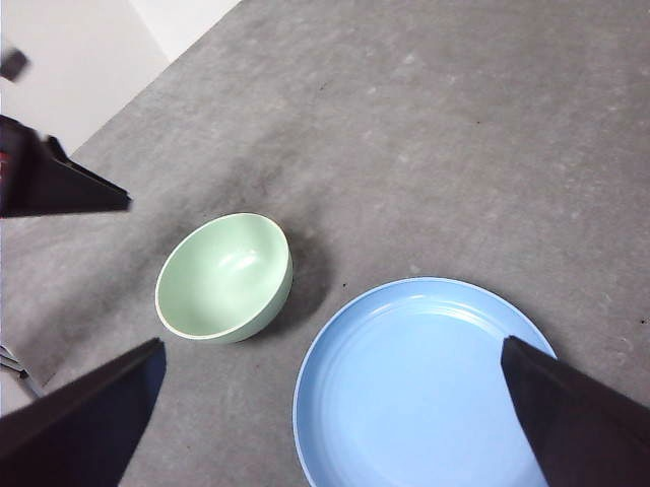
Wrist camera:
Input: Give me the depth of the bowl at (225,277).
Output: approx. 0.483 meters
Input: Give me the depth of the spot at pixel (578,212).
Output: approx. 0.411 meters
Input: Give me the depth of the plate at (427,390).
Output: approx. 0.360 meters
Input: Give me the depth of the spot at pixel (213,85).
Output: approx. 0.736 meters
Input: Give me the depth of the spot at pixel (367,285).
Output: approx. 0.434 meters
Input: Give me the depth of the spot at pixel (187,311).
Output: approx. 0.451 meters
